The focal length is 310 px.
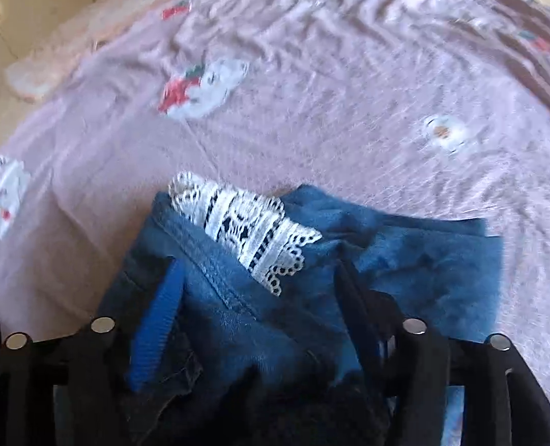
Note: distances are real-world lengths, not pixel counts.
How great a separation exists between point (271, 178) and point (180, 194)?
0.070m

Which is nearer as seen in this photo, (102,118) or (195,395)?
(195,395)

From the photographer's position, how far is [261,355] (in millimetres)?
91

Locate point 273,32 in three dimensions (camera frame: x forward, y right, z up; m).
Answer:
(0.288, 0.001, 0.201)

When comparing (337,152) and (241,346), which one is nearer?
(241,346)

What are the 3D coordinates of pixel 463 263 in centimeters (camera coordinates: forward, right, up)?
(11.1, 7.7, -1.9)

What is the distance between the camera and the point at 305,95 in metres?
0.229

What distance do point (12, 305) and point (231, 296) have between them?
8.93 inches

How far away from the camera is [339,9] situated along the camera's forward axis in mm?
299

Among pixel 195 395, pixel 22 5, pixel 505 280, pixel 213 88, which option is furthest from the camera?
pixel 22 5

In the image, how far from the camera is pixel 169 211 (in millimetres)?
145

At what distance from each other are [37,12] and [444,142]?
240.4 cm

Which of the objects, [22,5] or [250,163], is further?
[22,5]

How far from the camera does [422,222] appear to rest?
12.9cm

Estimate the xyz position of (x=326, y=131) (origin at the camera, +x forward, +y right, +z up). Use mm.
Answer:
(207, 36, 63)

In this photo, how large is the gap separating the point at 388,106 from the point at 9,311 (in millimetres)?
357

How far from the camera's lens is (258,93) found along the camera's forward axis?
0.243 metres

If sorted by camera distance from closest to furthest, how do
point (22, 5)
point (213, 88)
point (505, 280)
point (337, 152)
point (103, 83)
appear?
point (505, 280) < point (337, 152) < point (213, 88) < point (103, 83) < point (22, 5)

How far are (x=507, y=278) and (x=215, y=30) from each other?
14.98 inches

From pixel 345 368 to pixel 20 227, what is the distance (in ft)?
1.025

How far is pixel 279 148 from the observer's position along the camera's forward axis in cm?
21.0

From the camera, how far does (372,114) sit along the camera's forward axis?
0.205 metres

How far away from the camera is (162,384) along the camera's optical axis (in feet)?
0.305
